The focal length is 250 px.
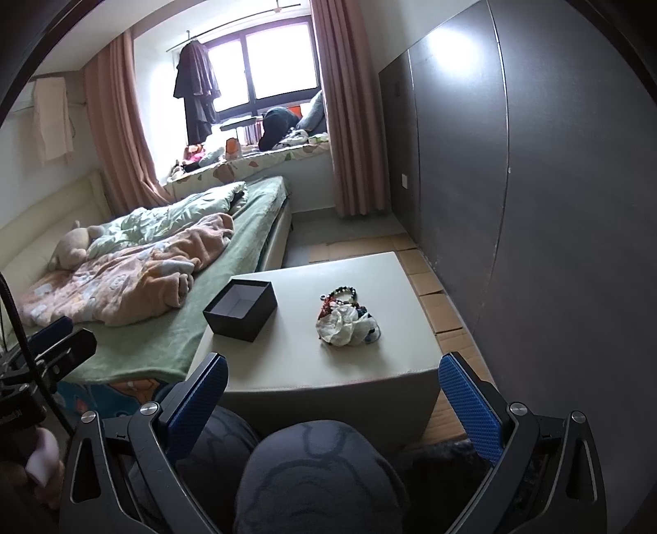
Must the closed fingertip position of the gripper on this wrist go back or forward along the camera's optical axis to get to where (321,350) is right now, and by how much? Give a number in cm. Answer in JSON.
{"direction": "forward", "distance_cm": 27.7}

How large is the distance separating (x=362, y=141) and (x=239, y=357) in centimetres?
171.1

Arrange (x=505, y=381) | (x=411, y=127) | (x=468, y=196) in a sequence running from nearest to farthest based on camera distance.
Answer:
(x=505, y=381) → (x=468, y=196) → (x=411, y=127)

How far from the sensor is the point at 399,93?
1146mm

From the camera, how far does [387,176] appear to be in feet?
6.065

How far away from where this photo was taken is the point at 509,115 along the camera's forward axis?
42.3 centimetres

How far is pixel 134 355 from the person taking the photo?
0.434 meters

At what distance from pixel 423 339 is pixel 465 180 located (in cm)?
68.5

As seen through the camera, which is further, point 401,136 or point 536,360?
point 401,136

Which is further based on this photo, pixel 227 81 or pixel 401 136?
pixel 227 81

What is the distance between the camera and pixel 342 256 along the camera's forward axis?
153.8 centimetres

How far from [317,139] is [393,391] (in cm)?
189.7

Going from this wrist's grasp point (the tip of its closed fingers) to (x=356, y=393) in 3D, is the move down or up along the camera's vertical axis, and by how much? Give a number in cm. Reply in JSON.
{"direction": "down", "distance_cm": 12.7}

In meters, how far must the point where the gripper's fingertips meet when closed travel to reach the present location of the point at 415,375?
0.256

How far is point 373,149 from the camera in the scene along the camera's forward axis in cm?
166.6

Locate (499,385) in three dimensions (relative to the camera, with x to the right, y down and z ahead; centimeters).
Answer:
(56.9, 35.2, 67.5)

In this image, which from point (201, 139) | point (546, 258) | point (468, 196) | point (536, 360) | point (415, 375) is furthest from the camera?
point (201, 139)

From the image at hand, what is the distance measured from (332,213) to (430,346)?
183.6 cm

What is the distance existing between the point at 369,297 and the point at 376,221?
60.03 inches

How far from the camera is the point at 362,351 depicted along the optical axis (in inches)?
15.39

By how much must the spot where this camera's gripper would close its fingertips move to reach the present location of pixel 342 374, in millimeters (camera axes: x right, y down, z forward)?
(14, 99, 228)

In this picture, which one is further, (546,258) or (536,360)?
(536,360)

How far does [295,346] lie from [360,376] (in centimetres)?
13.0

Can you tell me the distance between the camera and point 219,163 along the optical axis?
1.807m

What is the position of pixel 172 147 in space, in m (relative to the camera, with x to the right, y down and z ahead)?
(-1.667, -1.408, 1.977)

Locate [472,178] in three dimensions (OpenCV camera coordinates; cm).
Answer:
(47.8, -35.3, 71.6)

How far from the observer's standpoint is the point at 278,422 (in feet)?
1.256
